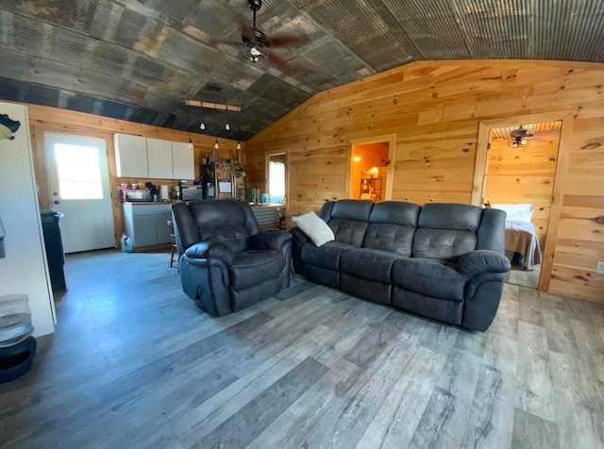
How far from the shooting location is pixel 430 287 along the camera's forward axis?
84.2 inches

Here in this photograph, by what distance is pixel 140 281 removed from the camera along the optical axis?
3.05m

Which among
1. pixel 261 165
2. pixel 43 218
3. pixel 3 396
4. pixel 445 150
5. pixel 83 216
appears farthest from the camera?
pixel 261 165

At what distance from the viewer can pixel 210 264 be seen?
214 centimetres

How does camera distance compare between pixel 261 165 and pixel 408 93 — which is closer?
pixel 408 93

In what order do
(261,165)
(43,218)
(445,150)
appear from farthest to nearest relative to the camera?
(261,165) → (445,150) → (43,218)

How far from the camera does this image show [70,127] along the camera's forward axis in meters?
3.97

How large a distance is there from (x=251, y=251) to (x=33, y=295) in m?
1.71

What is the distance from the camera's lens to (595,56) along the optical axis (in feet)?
7.73

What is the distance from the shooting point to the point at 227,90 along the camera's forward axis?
3973 mm

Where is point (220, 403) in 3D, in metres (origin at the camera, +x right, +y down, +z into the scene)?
(-0.44, 0.97, 1.35)

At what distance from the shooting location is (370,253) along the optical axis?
8.56 ft

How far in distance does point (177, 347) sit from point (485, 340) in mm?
2347

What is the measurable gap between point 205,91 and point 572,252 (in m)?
5.20

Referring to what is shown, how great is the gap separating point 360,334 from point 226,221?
6.13 ft

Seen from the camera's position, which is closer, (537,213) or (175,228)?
(175,228)

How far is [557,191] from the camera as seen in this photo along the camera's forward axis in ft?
8.98

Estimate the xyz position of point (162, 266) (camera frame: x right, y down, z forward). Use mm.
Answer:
(-2032, 613, 3645)

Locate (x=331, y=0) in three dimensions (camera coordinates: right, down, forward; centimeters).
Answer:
(27, -207, 230)

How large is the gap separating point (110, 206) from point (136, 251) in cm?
96

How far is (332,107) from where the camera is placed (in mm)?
4465

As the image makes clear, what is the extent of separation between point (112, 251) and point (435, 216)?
5155mm

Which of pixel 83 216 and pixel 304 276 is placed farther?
pixel 83 216
